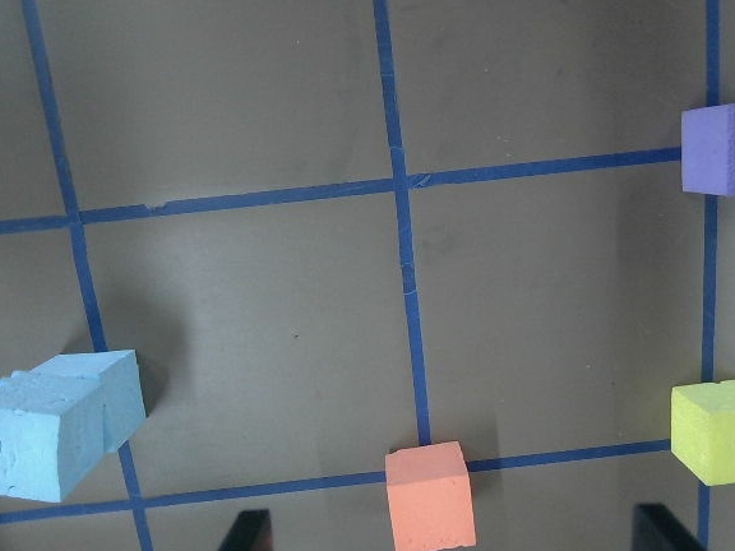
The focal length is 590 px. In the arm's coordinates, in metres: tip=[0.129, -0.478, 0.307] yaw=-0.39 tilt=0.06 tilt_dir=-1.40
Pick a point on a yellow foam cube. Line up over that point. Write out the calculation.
Yellow foam cube: pixel (729, 424)
Where the gripper would land: (407, 315)
Gap right in the image ≈ 0.232 m
Gap up in the image ≈ -0.077 m
Image right, in the arm's axes = (cos(yaw), sin(yaw)) = (cos(-0.39), sin(-0.39)) = (0.925, -0.380)
Image up, in the arm's axes = (-sin(yaw), cos(yaw)) = (0.380, 0.925)
Move = gap right · image right + gap up · image up = 0.232 · (0.925, -0.380) + (-0.077) · (0.380, 0.925) = (0.185, -0.159) m
New position = tip + move = (0.129, -0.478) + (0.185, -0.159) = (0.314, -0.637) m
Length of the move = √(0.185² + (-0.159)²) = 0.244 m
Lined up before the move (within 0.02 m)? 0.244 ≥ 0.02, so no
